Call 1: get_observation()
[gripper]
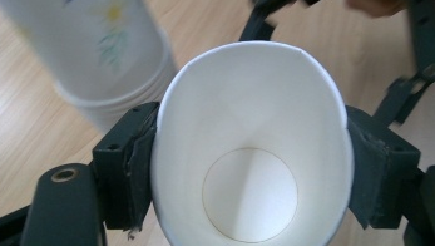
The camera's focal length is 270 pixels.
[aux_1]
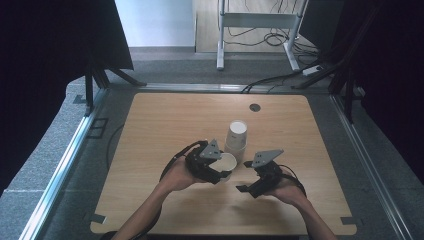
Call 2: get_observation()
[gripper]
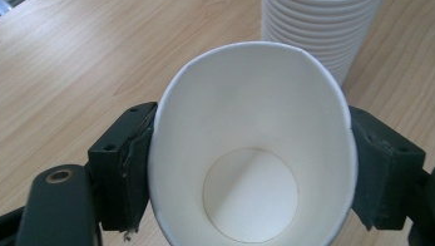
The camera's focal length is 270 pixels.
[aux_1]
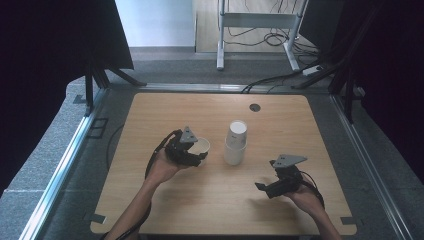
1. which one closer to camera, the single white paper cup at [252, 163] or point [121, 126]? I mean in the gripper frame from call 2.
point [121, 126]
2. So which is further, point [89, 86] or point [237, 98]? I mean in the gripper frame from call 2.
point [89, 86]
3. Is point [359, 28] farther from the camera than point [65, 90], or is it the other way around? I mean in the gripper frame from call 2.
point [65, 90]
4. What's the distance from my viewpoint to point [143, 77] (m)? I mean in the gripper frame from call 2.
0.257
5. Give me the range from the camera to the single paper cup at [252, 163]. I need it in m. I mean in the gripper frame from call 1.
0.135
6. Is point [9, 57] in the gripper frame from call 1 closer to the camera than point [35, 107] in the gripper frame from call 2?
no
